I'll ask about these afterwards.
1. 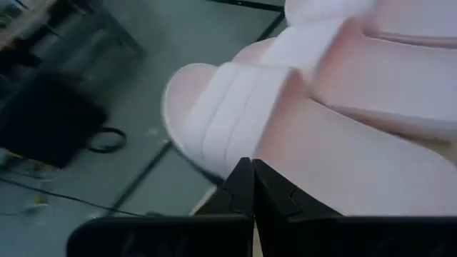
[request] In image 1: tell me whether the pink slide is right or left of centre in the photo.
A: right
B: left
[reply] A
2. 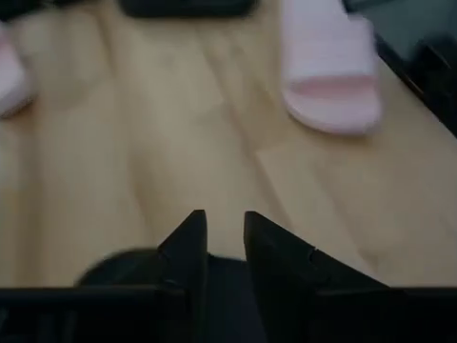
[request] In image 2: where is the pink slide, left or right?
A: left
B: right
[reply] B
